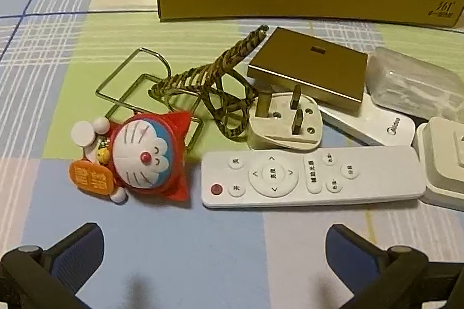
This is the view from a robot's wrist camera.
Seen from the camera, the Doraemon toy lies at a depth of 20.0 centimeters.
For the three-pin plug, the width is 5.0 centimeters.
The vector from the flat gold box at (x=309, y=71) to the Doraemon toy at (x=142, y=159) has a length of 14.5 centimeters.
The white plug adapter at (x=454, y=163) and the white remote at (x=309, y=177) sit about 10.7 centimeters from each other.
